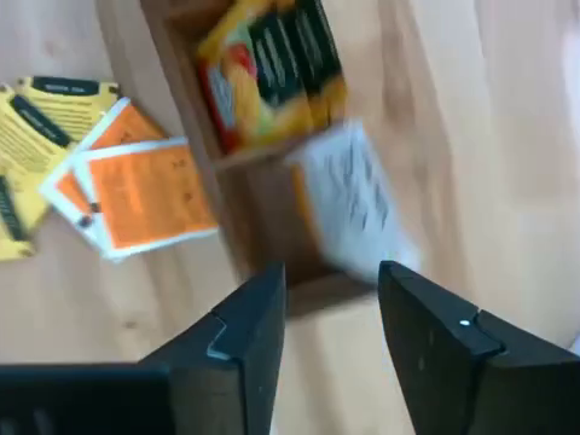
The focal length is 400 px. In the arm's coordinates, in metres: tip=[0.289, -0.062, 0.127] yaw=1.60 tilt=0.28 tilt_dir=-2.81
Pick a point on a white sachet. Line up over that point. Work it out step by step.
White sachet: pixel (349, 198)
Spot straight below the gripper: (338, 240)
Error right in the image ≈ 0.006 m
Error up in the image ≈ 0.021 m
Image right, in the arm's axes = (cos(yaw), sin(yaw)) = (cos(1.60), sin(1.60)) = (-0.029, 1.000)
Image up, in the arm's axes = (-sin(yaw), cos(yaw)) = (-1.000, -0.029)
Move = error right × image right + error up × image up = 0.006 × (-0.029, 1.000) + 0.021 × (-1.000, -0.029) = (-0.021, 0.005) m
Goal = tip + move = (0.289, -0.062) + (-0.021, 0.005) = (0.268, -0.057) m
Distance to move = √((-0.021)² + 0.005²) = 0.022 m
Lined up to begin with (within 0.02 m)? 0.022 ≥ 0.02, so no
